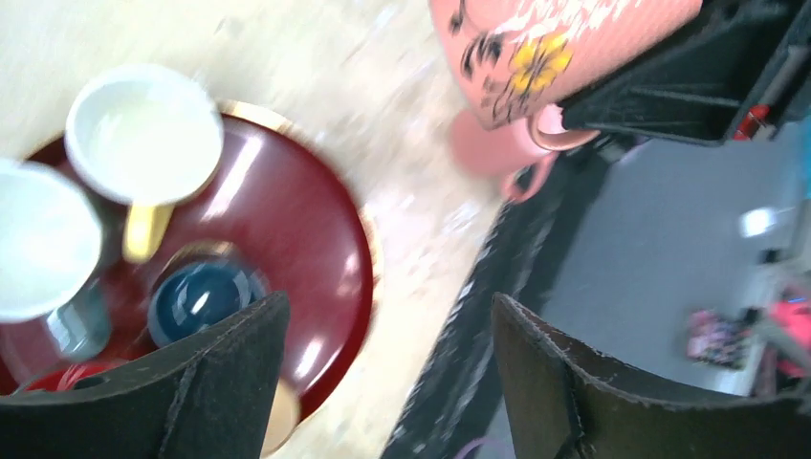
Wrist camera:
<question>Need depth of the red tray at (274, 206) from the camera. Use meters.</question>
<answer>Looks like 0.378 m.</answer>
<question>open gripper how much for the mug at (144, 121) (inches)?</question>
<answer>Probably around 3.4 in.</answer>
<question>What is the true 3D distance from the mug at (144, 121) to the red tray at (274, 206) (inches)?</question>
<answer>5.2 in or so.</answer>
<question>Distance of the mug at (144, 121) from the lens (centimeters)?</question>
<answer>26.3 cm.</answer>
